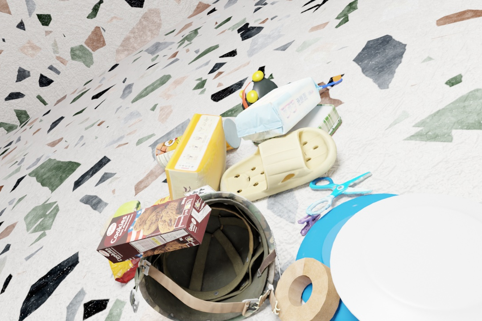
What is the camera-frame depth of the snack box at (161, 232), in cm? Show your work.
Edges: (98, 246), (209, 216)
Actual size across the line of sight ~ 14.2 cm
Apparent size = sqrt((209 - 98)**2 + (246 - 216)**2) = 115 px
Focal length ~ 410 px
Distance = focal length * actual size / apparent size = 410 * 14.2 / 115 = 50.6 cm
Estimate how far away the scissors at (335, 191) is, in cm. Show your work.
Edges: (308, 215), (370, 190)
Actual size across the line of sight ~ 11.5 cm
Apparent size = sqrt((370 - 308)**2 + (215 - 190)**2) = 67 px
Distance = focal length * actual size / apparent size = 410 * 11.5 / 67 = 70.4 cm
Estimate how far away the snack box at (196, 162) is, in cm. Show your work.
Edges: (195, 113), (195, 189)
Actual size across the line of sight ~ 15.8 cm
Apparent size = 189 - 113 = 76 px
Distance = focal length * actual size / apparent size = 410 * 15.8 / 76 = 85.2 cm
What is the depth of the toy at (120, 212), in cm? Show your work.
Edges: (100, 231), (140, 203)
Actual size across the line of sight ~ 11.6 cm
Apparent size = sqrt((140 - 100)**2 + (231 - 203)**2) = 49 px
Distance = focal length * actual size / apparent size = 410 * 11.6 / 49 = 97.1 cm
